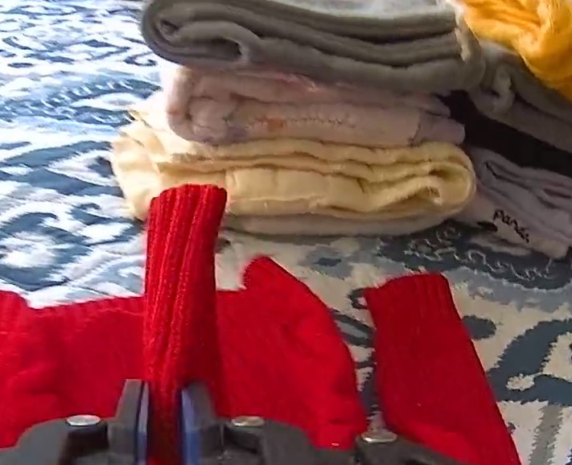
1. how far is it pixel (39, 265) to pixel (92, 7)
I need it in millimeters. No need to be exact. Tell me briefly.
approx 736 millimeters
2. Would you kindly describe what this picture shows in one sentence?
A gripper holds part of a red knit garment lying on a blue and white patterned fabric, with stacks of folded clothes or cloths in grey, pale pink, yellow and other colours behind it.
3. The yellow garment @ (561, 43) and the red knit sweater @ (72, 357): distance in millimeters? No need to be exact. Tell me briefly.
About 385 millimeters, straight-line.
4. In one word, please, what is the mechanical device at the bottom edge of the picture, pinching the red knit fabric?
Gripper
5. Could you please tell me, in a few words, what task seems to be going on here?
Folding clothes
